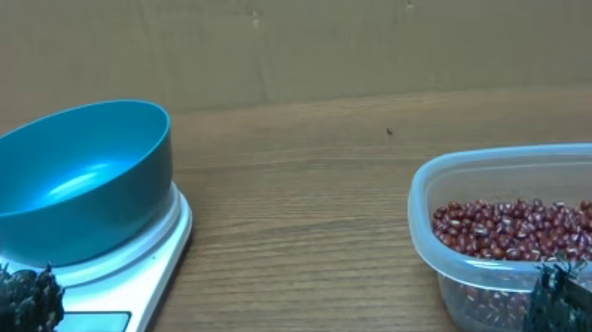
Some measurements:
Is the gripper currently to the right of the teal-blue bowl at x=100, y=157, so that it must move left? Yep
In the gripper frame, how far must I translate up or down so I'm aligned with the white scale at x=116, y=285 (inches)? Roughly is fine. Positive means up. -7
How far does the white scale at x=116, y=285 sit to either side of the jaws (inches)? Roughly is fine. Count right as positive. -5
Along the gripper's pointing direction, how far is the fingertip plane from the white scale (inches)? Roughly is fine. 7
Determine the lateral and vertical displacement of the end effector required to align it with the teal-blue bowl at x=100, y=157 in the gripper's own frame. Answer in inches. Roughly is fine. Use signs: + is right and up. [-7, -6]
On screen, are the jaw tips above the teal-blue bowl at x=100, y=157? Nope
